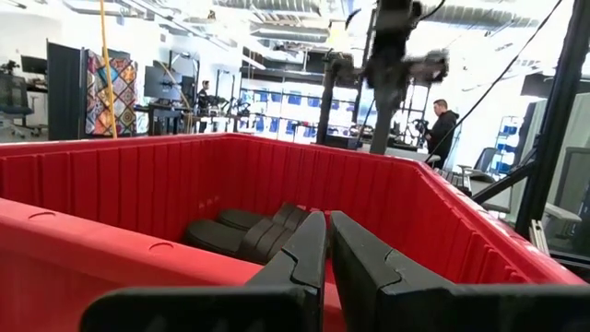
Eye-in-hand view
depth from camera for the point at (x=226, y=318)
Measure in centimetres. 3.6 centimetres
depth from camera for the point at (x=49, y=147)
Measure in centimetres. 29.0 centimetres
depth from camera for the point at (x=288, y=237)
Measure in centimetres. 53.6 centimetres
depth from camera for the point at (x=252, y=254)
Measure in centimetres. 48.8 centimetres
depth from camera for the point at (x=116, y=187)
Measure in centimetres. 36.9 centimetres
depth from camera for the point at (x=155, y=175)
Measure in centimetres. 43.8 centimetres
